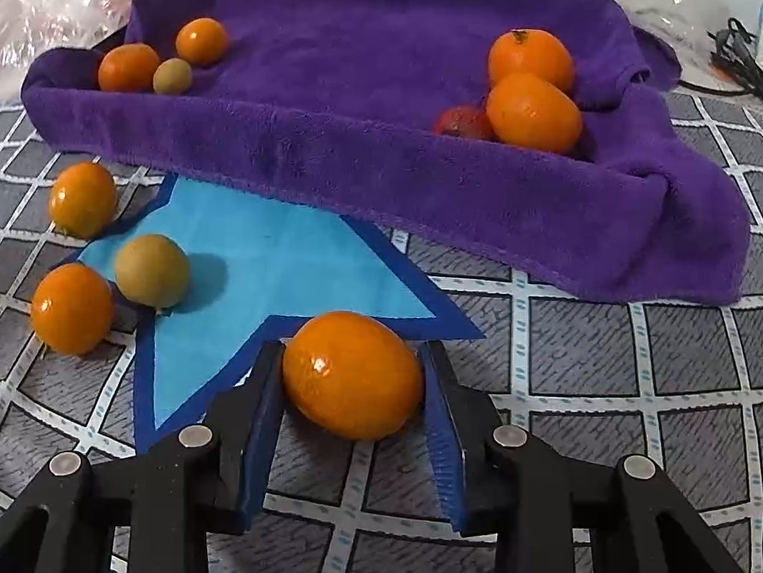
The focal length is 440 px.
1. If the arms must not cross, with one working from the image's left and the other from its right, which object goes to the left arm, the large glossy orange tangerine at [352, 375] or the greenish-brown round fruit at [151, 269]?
The greenish-brown round fruit.
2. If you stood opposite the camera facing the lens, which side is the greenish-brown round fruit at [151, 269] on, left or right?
Right.
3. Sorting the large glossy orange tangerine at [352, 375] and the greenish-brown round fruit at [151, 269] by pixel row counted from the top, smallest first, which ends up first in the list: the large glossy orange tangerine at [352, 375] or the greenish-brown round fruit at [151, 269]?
The greenish-brown round fruit.
